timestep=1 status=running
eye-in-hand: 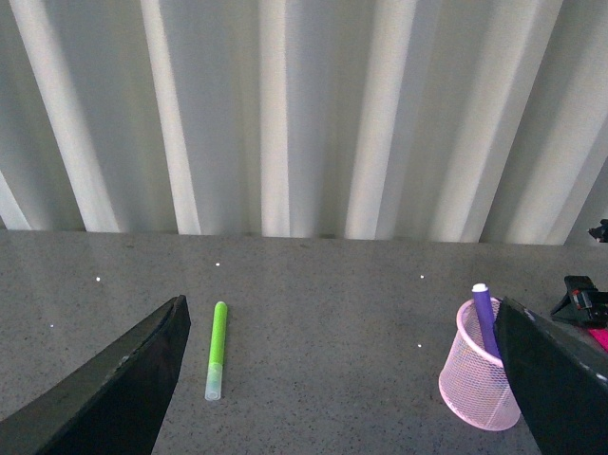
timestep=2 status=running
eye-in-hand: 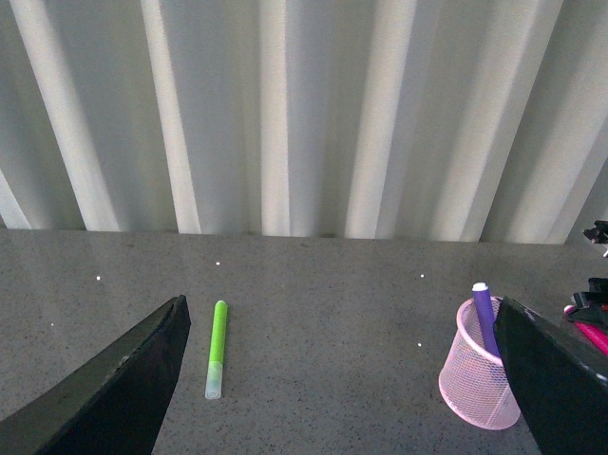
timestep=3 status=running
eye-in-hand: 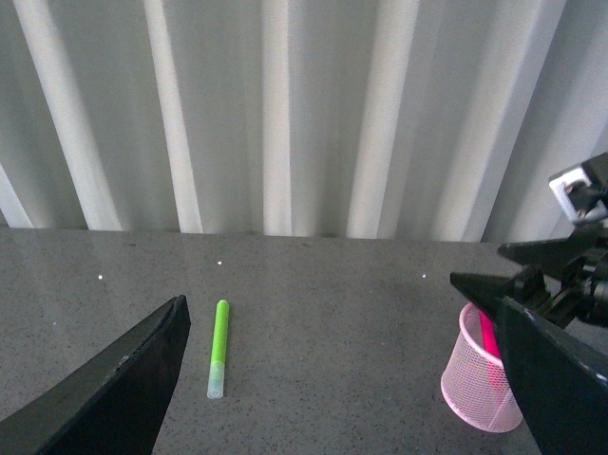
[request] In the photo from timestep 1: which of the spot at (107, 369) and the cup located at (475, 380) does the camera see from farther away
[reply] The cup located at (475, 380).
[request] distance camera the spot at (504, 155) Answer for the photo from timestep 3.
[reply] 59.0 cm.
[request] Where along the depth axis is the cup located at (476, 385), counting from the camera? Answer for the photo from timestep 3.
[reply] 35.4 cm.
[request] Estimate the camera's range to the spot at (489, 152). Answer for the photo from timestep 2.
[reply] 58.1 cm.
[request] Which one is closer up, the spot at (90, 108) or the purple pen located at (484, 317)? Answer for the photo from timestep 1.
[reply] The purple pen located at (484, 317).
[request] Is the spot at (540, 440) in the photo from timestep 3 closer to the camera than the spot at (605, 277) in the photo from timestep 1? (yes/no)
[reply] Yes.
